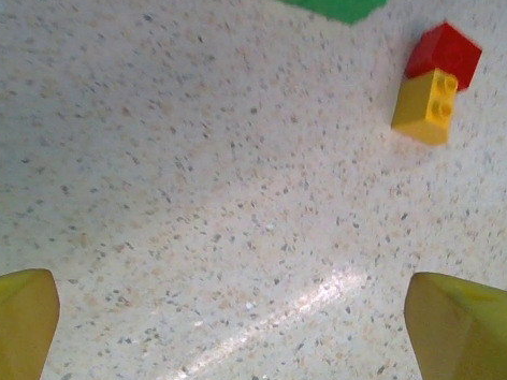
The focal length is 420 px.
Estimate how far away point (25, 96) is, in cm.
19.6
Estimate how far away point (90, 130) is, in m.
0.20
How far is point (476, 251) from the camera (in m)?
0.26
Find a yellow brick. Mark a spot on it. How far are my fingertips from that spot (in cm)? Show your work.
Where the fingertips would meet: at (230, 294), depth: about 9.3 cm
Yellow brick: at (423, 110), depth: about 23.2 cm
Ahead = object depth - fingertip depth = 23.2 - 9.3 = 13.9 cm
Right of the fingertips: about 11.0 cm
Down from the fingertips: about -5.2 cm
Distance = sqrt(ahead^2 + right^2 + down^2) = sqrt(13.9^2 + 11.0^2 + (-5.2)^2) = 18.5 cm
